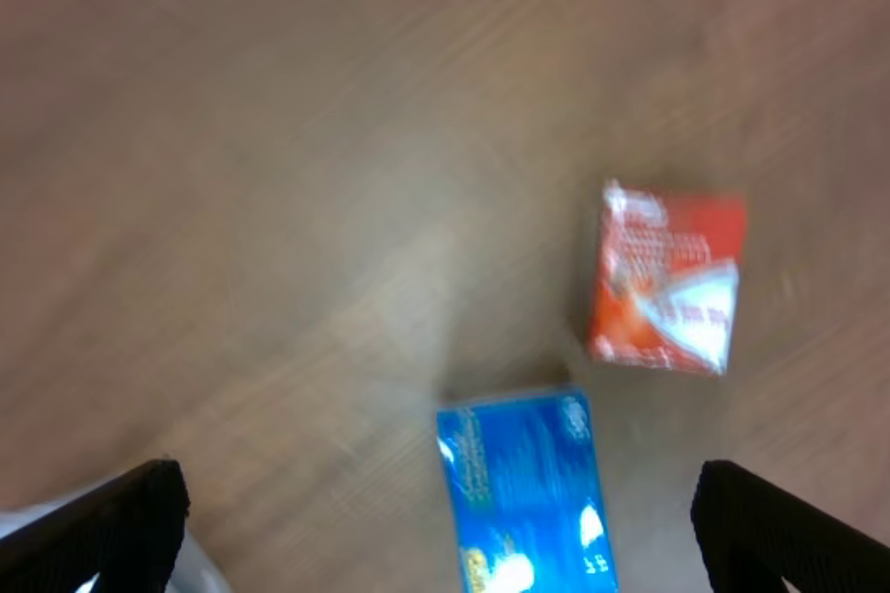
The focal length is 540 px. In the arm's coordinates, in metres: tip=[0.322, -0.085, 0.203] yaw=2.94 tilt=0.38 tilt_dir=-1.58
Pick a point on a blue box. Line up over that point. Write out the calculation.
Blue box: pixel (515, 443)
Spot straight below the gripper: (463, 335)
Offset right in the image ≈ 0.028 m
Offset up in the image ≈ -0.053 m
Image right, in the arm's axes = (cos(yaw), sin(yaw)) = (cos(2.94), sin(2.94)) = (-0.980, 0.200)
Image up, in the arm's axes = (-sin(yaw), cos(yaw)) = (-0.200, -0.980)
Move = offset right · image right + offset up · image up = 0.028 · (-0.980, 0.200) + (-0.053) · (-0.200, -0.980) = (-0.017, 0.058) m
Goal = tip + move = (0.322, -0.085) + (-0.017, 0.058) = (0.305, -0.027) m
Length of the move = √((-0.017)² + 0.058²) = 0.060 m
Lined up to begin with (within 0.02 m)? 0.060 ≥ 0.02, so no
